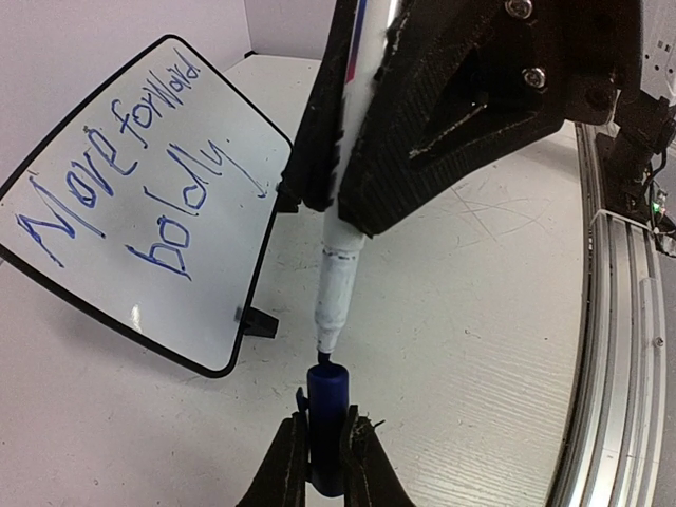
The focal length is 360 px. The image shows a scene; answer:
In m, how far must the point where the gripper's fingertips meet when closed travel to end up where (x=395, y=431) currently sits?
0.19

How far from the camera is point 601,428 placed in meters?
0.21

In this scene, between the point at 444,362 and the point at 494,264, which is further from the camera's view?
the point at 494,264

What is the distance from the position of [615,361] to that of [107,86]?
0.51 m

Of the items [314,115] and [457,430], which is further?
[457,430]

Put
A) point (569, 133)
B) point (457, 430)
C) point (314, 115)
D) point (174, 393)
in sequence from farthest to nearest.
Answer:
point (569, 133), point (174, 393), point (457, 430), point (314, 115)

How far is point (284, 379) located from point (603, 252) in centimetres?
36.5

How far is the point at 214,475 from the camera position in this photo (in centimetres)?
23.1

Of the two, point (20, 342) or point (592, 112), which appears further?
point (20, 342)

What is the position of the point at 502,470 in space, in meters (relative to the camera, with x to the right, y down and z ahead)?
(0.133, 0.172, 0.218)

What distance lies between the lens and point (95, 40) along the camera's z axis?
442 mm

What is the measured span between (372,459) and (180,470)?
0.811ft

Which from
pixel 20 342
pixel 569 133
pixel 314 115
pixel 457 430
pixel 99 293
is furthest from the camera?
pixel 569 133

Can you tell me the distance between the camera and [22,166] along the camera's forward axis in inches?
6.83

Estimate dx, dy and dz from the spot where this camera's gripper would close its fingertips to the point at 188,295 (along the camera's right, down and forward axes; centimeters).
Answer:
(-10.5, -1.6, 16.0)

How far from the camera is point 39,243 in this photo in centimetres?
17.3

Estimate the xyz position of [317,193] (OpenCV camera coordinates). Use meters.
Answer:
(-0.003, -0.012, 0.079)

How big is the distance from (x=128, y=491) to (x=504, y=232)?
0.45 meters

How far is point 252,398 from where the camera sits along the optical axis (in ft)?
0.90

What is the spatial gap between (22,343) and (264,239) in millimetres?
323

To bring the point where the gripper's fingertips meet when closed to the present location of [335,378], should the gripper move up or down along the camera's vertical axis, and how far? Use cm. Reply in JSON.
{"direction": "up", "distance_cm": 1.9}

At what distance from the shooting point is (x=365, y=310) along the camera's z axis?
0.32 m

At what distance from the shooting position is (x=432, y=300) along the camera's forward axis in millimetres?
321

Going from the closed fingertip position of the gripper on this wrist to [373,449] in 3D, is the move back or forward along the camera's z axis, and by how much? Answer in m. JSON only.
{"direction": "back", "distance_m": 0.022}

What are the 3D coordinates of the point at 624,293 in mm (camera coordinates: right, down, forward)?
(313, 49, 289)

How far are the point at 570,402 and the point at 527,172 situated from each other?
309 mm

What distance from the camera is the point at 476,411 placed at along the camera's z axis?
0.25m
